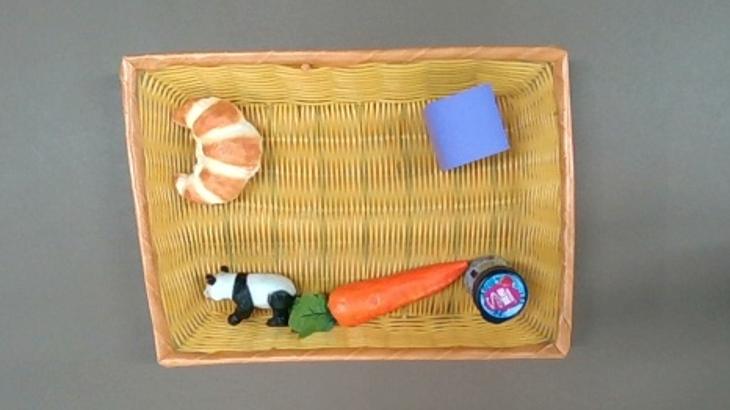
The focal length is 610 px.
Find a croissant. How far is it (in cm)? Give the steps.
Pixel: (229, 144)
Edge pixels: (215, 97), (220, 202)
Span in the image = sqrt((220 - 215)^2 + (202 - 97)^2) = 105 px
Real span ≈ 9.7 cm
Depth = focal length * real span / span in the image = 610 * 9.7 / 105 = 56.4 cm
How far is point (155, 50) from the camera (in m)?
0.588
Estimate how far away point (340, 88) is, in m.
0.572
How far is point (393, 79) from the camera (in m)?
0.559
